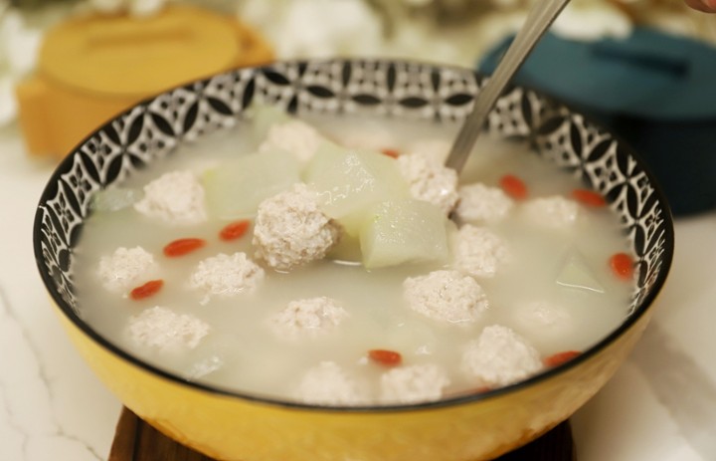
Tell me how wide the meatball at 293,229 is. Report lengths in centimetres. Close to 2.6 cm.
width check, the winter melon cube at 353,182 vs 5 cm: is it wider no
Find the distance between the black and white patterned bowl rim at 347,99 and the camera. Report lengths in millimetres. About 515 mm.
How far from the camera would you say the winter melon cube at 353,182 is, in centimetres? Somewhere near 41.9 cm.
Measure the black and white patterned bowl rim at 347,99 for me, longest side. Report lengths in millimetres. Roughly 224 mm at its longest.
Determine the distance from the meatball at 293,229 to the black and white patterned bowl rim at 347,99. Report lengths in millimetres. Roughly 123 mm.
